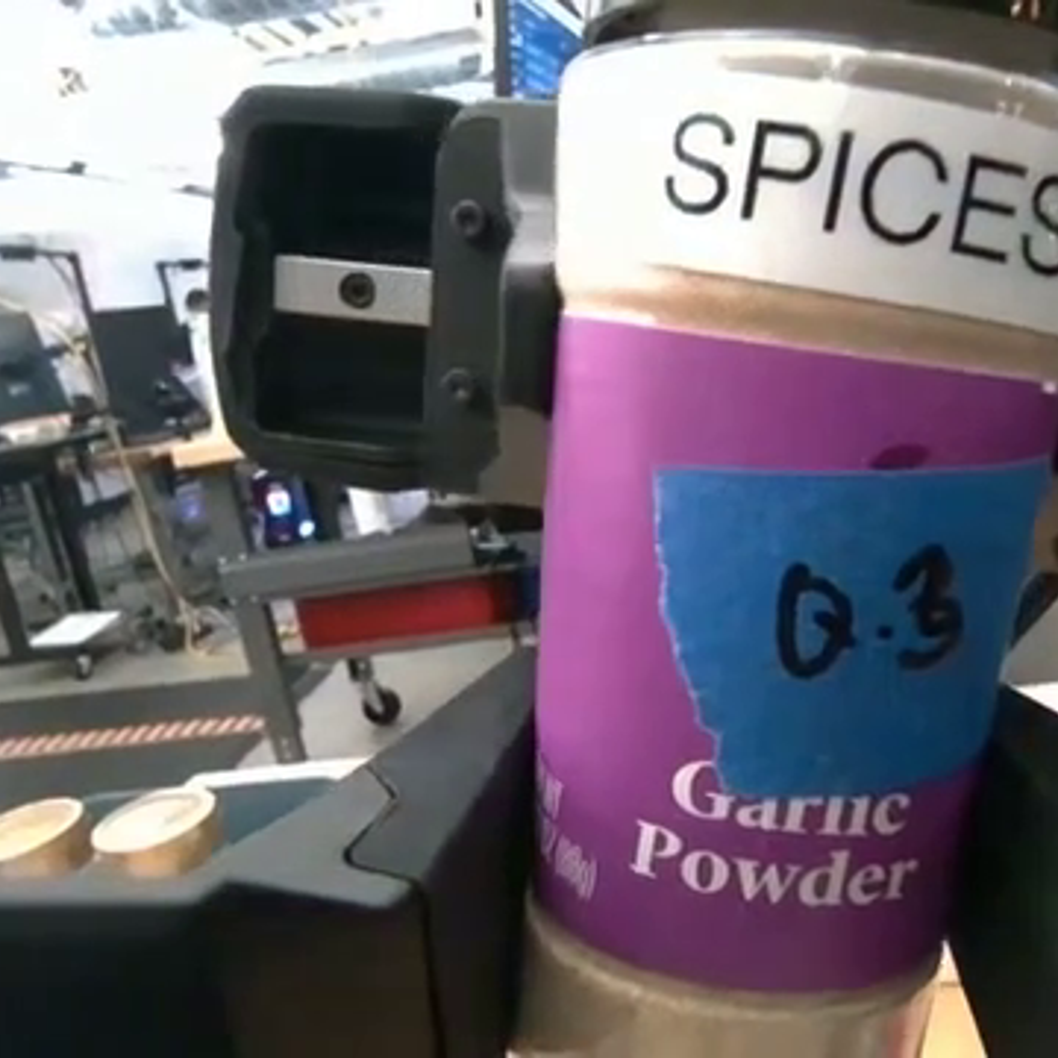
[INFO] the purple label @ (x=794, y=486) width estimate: 3.6 cm
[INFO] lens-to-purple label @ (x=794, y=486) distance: 6.6 cm
